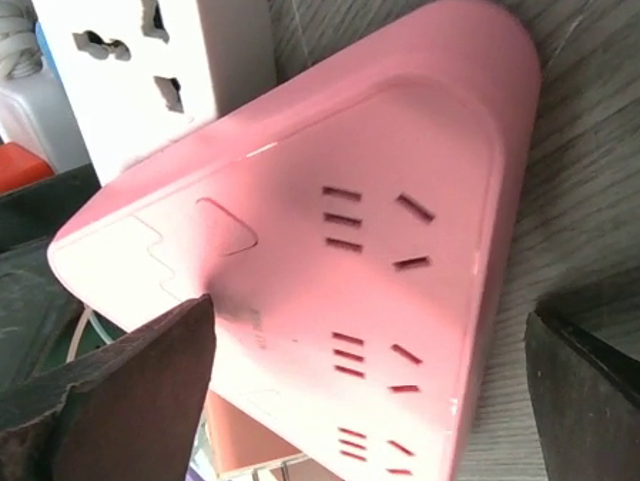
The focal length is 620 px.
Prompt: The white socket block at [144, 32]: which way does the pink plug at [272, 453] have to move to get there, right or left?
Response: left

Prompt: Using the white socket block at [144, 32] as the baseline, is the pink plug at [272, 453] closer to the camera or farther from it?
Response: farther

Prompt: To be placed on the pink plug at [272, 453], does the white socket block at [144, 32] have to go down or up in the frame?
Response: down

